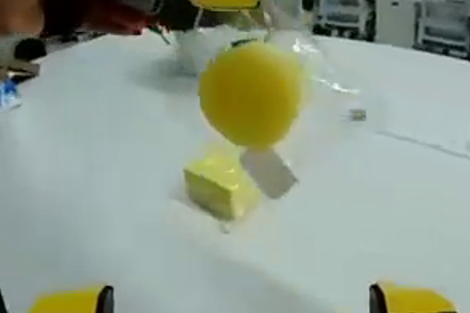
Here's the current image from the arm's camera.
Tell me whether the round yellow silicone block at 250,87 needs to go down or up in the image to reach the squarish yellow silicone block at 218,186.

down

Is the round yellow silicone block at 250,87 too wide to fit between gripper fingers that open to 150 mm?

no

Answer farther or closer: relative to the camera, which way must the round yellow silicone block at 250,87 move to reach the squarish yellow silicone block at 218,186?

farther

